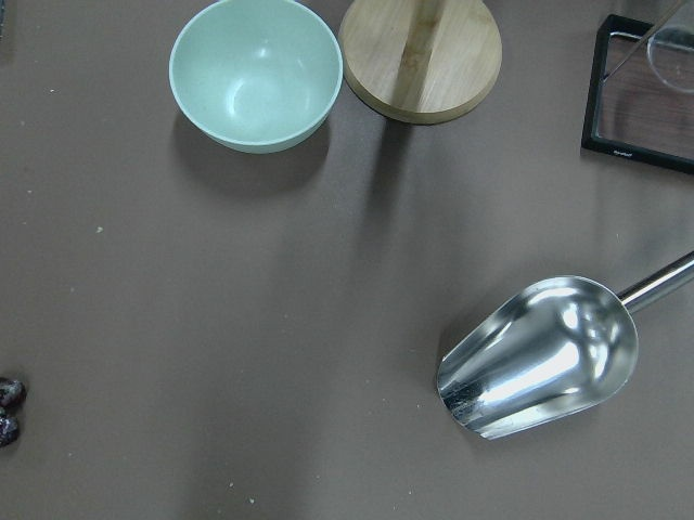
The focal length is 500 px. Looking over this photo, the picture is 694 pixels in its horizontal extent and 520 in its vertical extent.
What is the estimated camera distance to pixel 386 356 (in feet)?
1.309

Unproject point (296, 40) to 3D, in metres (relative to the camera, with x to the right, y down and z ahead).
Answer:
(-0.044, -0.184, 0.424)

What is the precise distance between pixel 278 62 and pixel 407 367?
11.14 inches

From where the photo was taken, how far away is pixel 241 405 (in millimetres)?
386

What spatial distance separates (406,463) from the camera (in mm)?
382

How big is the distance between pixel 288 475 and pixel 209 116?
0.956 feet

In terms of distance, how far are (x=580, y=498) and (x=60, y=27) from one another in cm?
59.5

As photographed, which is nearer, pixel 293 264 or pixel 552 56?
pixel 293 264

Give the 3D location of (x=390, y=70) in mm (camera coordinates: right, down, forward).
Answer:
(38, -166, 445)

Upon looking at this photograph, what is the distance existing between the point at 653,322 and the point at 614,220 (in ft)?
0.298

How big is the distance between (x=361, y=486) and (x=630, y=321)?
0.761ft

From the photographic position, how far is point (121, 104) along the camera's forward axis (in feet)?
1.443

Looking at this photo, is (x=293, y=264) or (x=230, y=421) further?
(x=293, y=264)

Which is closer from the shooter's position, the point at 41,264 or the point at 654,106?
the point at 41,264

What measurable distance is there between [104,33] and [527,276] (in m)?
0.434

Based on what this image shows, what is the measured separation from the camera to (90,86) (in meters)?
0.443

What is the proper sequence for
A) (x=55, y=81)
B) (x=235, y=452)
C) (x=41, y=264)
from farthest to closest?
(x=55, y=81) → (x=41, y=264) → (x=235, y=452)

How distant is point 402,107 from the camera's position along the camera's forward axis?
0.437 metres

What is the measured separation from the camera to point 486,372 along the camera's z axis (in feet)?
1.246

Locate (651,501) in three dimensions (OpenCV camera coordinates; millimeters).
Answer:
(232, 186, 382)

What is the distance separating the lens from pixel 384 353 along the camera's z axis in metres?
0.400

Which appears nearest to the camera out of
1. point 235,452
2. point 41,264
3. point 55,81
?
point 235,452

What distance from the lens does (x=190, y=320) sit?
399mm
